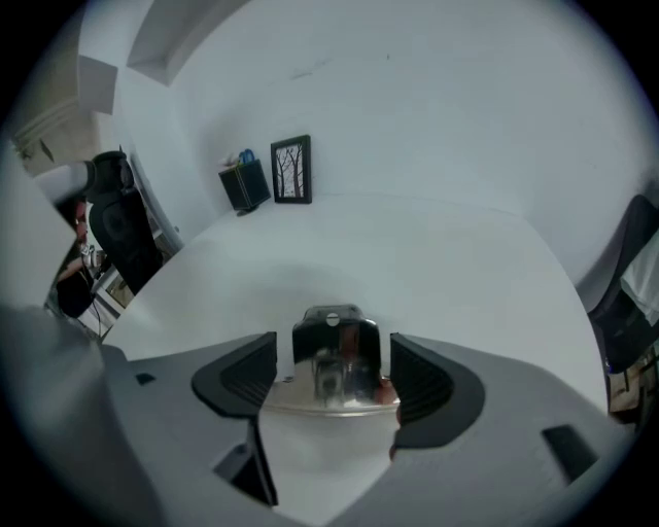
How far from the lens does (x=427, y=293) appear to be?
6.27 inches

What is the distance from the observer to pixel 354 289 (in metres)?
0.18

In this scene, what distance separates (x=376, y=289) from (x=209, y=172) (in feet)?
2.33

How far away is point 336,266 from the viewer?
209mm

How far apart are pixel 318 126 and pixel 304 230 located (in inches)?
9.38

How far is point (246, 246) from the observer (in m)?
0.28

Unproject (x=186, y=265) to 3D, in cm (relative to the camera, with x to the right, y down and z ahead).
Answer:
(-31.5, 1.0, 26.9)

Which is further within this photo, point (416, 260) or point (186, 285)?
point (186, 285)

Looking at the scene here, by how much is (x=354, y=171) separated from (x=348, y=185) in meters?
0.04

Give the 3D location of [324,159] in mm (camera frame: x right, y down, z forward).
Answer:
(-13, -237, 326)

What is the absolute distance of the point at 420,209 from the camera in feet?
0.93

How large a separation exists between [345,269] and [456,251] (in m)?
0.17

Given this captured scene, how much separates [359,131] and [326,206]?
176mm

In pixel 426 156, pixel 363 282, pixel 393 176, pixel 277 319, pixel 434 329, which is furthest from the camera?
pixel 393 176

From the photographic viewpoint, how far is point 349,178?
341mm

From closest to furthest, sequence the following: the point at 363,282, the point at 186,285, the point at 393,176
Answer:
the point at 363,282 → the point at 186,285 → the point at 393,176

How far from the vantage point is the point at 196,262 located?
26.7 cm

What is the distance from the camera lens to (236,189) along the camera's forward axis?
0.36 m

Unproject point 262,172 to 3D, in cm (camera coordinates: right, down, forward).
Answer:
(-20.0, -25.7, 39.6)

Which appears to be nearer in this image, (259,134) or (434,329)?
(434,329)

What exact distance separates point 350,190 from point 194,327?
1.329 ft

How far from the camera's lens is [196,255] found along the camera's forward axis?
11.26 inches

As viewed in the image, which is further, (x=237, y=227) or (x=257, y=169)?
(x=257, y=169)
